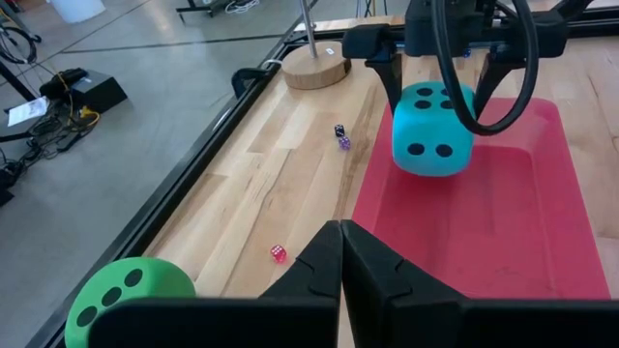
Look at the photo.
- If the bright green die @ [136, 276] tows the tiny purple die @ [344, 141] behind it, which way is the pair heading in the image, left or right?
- left
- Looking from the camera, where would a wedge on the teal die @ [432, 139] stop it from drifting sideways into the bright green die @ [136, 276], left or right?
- left
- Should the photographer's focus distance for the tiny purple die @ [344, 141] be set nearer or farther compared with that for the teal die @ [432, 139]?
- farther
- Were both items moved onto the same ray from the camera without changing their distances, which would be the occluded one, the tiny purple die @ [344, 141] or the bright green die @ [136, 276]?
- the tiny purple die
